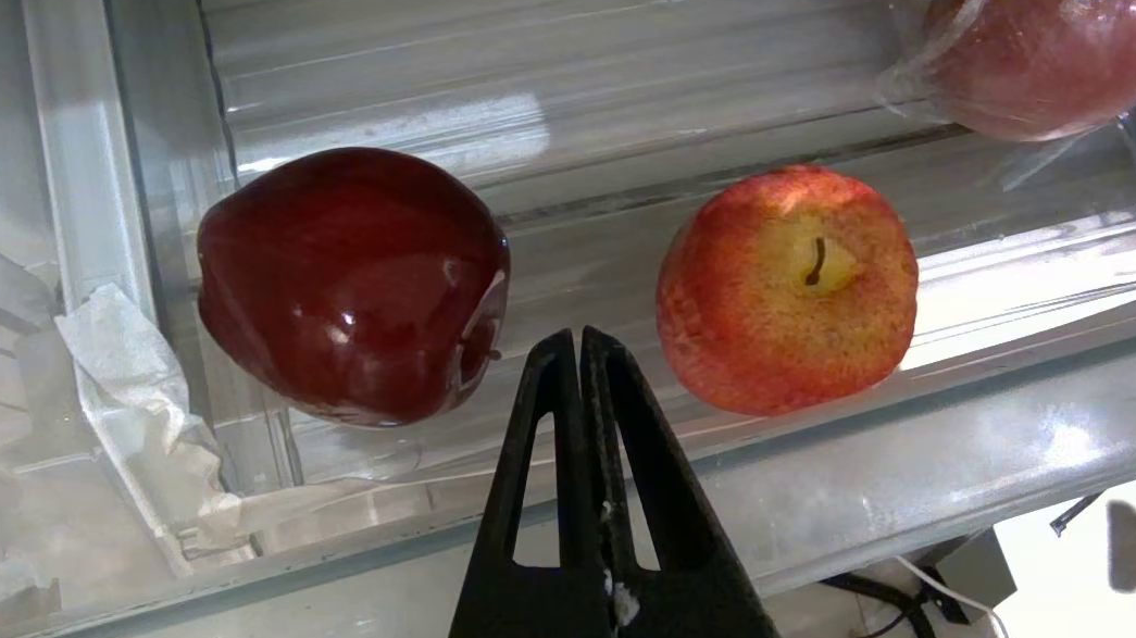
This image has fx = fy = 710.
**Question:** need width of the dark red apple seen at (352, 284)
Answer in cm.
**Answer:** Just about 8.5 cm.

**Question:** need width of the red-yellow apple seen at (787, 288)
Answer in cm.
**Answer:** Just about 7.2 cm.

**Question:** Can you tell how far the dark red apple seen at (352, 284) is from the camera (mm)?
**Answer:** Somewhere near 179 mm.

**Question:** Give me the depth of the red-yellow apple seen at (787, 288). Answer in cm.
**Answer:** It's roughly 18.9 cm from the lens.

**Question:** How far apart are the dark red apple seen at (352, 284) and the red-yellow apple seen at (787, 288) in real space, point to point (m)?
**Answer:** Straight line: 0.114 m.

